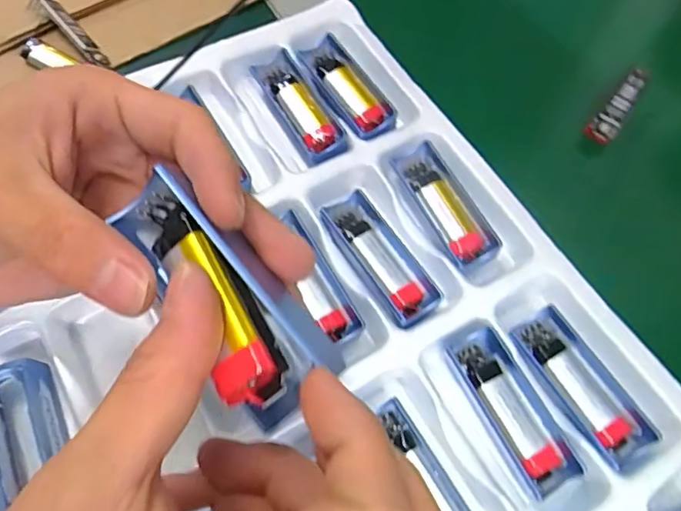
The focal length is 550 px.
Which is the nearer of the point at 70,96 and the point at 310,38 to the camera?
the point at 70,96

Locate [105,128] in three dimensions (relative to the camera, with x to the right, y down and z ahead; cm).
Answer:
(-7.6, -4.1, 17.5)

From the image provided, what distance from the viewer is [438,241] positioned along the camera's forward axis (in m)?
0.310

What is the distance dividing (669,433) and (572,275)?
0.090 meters

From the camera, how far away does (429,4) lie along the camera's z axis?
2.272 ft

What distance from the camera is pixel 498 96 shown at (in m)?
0.794

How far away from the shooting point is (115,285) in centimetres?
14.8

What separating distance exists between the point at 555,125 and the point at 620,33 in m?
0.163

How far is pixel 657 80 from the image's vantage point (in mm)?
687

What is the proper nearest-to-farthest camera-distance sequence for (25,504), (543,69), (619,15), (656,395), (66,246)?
(25,504) < (66,246) < (656,395) < (619,15) < (543,69)

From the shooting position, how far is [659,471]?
254 millimetres

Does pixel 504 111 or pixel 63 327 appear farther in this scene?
pixel 504 111

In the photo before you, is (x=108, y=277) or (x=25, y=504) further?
(x=108, y=277)

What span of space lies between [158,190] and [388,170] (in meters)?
0.196

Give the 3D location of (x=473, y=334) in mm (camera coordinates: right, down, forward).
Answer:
(67, 40, 275)

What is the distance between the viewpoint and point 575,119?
2.574 ft

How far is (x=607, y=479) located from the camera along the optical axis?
25.1cm

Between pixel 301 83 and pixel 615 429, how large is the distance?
261 millimetres

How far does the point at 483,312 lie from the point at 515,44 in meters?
0.546

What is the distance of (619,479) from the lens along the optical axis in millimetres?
251

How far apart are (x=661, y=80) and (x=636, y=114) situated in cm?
5.7

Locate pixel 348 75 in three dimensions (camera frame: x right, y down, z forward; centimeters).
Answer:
(0.6, -11.9, 35.9)

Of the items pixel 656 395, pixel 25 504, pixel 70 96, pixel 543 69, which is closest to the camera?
pixel 25 504
